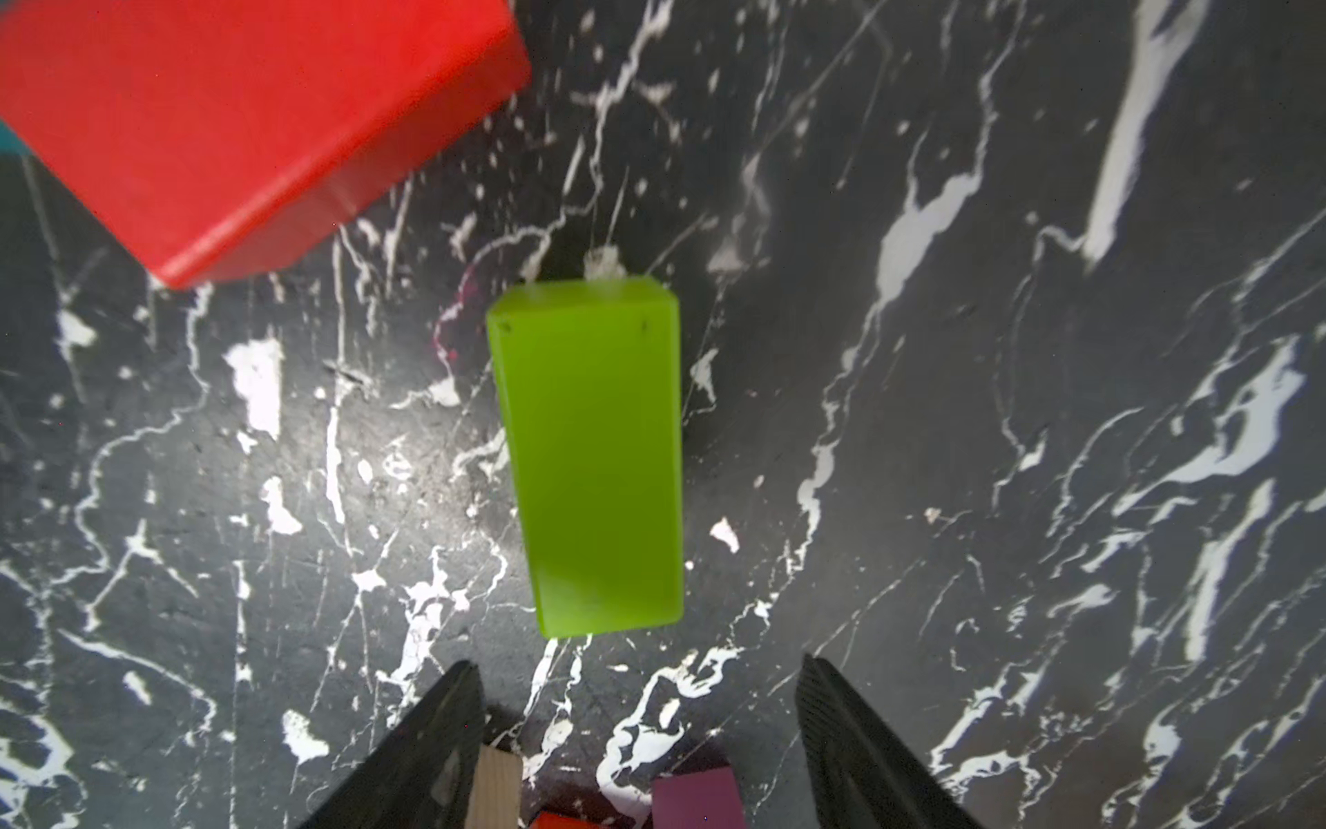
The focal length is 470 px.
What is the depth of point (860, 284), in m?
0.105
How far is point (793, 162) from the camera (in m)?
0.094
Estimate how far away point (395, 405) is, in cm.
10.2
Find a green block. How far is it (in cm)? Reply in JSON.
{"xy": [587, 340], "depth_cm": 7.1}
